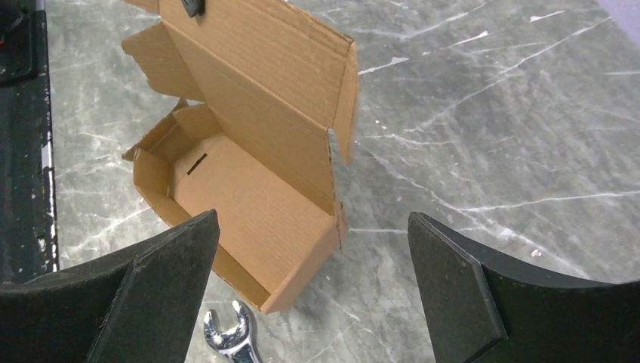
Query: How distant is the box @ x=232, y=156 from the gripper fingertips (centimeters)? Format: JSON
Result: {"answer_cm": 23.4}
